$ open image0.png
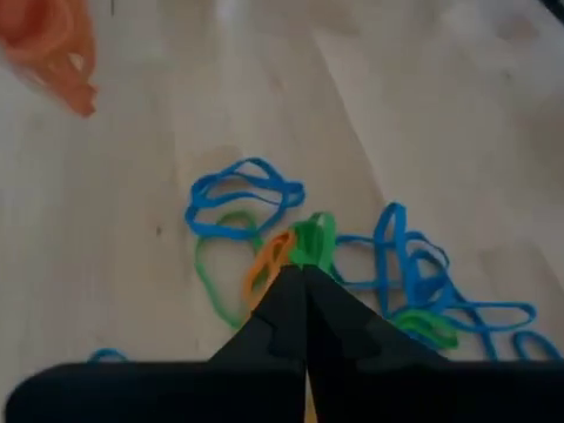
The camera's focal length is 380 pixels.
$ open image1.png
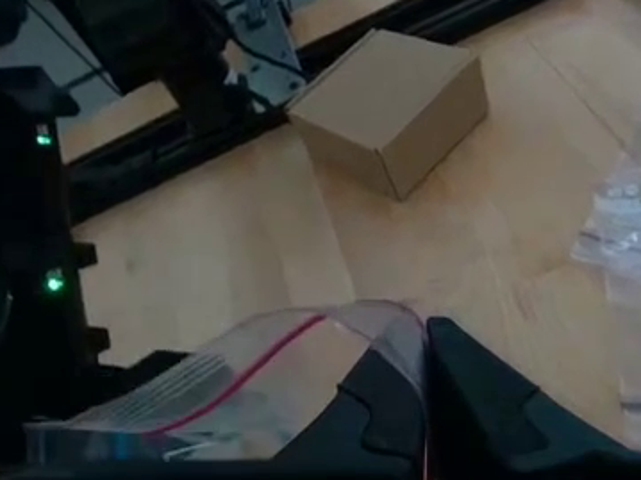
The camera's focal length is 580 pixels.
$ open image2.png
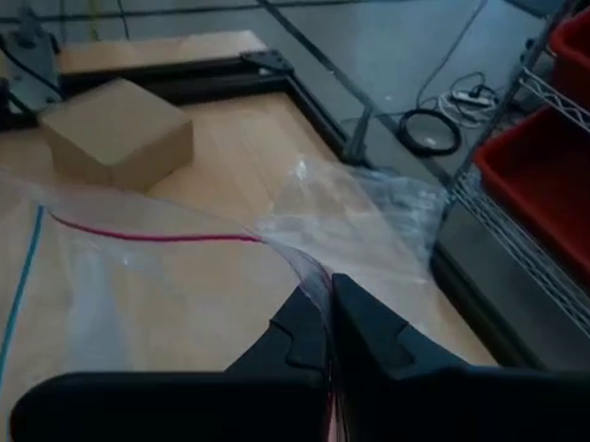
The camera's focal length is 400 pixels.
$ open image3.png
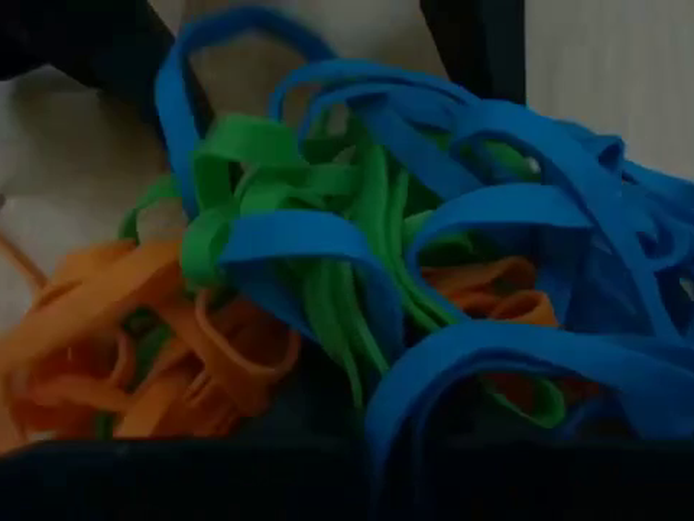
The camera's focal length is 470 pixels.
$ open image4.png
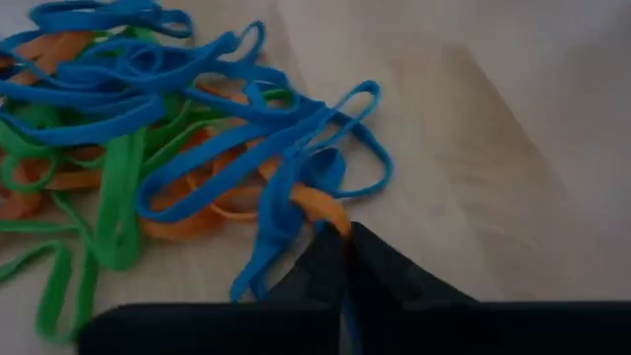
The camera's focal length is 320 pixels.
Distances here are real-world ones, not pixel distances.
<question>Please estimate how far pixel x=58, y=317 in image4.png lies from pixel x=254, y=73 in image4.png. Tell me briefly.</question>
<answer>Straight line: 11.6 centimeters.</answer>
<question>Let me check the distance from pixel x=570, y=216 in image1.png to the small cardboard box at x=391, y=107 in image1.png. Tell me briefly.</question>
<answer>Around 13.8 centimeters.</answer>
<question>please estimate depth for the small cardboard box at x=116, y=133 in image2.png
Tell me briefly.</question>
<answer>Maybe 37.5 centimeters.</answer>
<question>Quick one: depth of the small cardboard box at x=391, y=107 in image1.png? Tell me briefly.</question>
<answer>Maybe 39.6 centimeters.</answer>
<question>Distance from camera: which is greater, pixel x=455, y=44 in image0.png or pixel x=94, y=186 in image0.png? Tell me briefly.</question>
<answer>Pixel x=455, y=44 in image0.png, by depth.</answer>
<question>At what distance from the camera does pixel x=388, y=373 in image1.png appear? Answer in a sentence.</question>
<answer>It's roughly 7.8 centimeters from the lens.</answer>
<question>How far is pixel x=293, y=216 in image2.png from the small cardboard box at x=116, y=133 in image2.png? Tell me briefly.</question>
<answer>~18.8 centimeters</answer>
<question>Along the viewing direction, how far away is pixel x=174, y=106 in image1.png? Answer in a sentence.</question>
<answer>That's 60.2 centimeters.</answer>
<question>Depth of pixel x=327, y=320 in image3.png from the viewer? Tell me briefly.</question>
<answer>Approximately 8.0 centimeters.</answer>
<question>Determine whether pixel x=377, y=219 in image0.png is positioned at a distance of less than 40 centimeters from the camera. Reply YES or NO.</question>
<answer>YES</answer>
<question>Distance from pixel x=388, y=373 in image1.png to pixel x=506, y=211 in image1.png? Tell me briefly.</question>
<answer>Just about 31.6 centimeters.</answer>
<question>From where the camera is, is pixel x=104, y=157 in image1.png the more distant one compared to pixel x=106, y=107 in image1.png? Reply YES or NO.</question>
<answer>NO</answer>
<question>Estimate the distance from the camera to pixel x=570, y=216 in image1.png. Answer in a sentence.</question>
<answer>Its depth is about 34.9 centimeters.</answer>
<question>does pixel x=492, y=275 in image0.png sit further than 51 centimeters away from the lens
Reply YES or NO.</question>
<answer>NO</answer>
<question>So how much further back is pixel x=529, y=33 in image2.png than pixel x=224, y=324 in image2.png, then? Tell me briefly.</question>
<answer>251.8 centimeters behind.</answer>
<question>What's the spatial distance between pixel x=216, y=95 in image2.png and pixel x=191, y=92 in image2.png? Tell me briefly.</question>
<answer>Best guess: 3.4 centimeters.</answer>
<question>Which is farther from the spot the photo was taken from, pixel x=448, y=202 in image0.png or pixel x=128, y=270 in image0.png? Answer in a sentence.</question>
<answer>It would be pixel x=448, y=202 in image0.png.</answer>
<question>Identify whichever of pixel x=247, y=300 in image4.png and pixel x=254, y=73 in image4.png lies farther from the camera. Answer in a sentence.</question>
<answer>The more distant is pixel x=254, y=73 in image4.png.</answer>
